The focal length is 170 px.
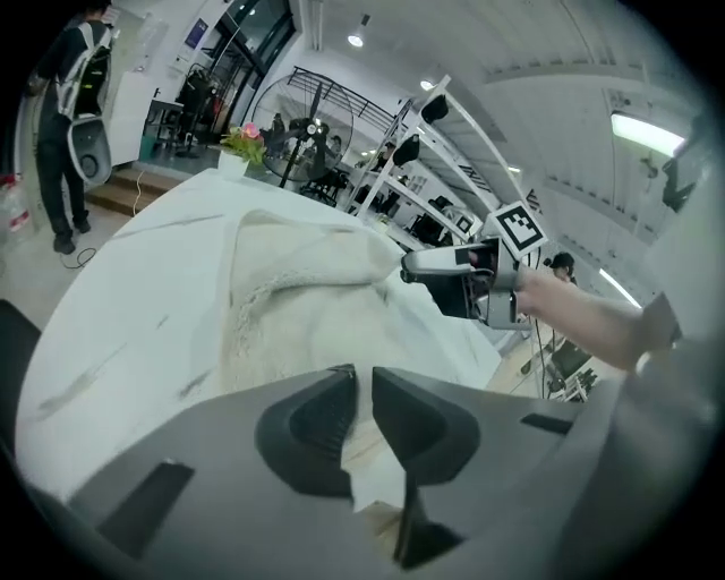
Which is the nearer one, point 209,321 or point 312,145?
point 209,321

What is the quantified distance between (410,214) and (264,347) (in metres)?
6.31

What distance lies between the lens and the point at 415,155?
1.02 metres

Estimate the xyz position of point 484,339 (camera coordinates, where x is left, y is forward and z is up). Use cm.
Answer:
(-32.3, 38.5, -14.2)

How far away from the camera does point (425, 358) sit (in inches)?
8.40

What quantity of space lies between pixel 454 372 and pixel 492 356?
0.680 feet

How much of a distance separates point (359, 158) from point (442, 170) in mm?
4758

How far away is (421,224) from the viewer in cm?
269.3

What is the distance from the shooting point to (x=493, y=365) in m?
0.30

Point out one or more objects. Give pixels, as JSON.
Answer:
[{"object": "towel", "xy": [306, 284]}]

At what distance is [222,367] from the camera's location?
0.09 m

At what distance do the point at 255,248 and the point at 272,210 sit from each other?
19.4 centimetres

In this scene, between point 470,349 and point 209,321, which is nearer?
point 209,321

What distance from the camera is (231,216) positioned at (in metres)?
0.23

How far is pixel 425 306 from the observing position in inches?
13.41

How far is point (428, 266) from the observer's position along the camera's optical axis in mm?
207

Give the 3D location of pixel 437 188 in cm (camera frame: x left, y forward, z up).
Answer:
(-237.3, 467.6, 304.5)

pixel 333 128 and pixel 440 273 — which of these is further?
pixel 333 128
